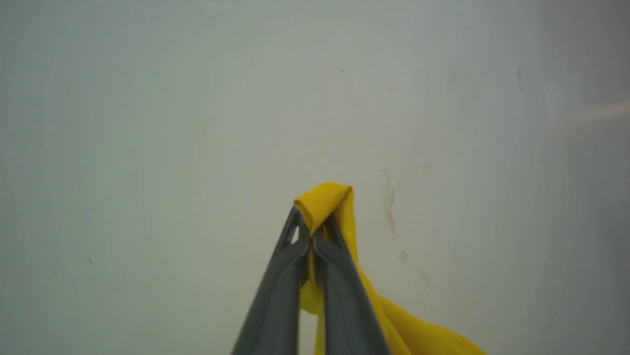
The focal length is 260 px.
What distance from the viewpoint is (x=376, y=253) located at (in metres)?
0.39

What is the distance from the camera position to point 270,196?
32.9 cm

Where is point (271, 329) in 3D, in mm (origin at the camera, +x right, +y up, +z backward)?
(-9, -31, -54)

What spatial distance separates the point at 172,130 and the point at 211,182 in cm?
7.6

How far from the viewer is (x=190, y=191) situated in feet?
1.01

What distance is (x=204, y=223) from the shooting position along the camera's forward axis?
0.31m

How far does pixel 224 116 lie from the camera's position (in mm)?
317

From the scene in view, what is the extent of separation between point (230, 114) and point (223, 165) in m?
0.06

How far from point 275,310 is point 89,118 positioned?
1.195ft

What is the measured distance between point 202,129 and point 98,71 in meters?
0.14

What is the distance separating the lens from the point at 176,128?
1.003 ft

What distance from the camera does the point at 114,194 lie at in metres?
0.30

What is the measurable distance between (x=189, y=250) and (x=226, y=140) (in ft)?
0.45

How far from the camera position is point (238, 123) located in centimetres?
32.1

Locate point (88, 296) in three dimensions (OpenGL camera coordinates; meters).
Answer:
(-0.245, -0.130, -0.275)

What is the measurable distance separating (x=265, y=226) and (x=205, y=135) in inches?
5.16

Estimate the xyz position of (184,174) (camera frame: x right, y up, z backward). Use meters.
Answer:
(-0.153, 0.004, -0.306)

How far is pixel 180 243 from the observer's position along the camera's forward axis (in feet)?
1.00
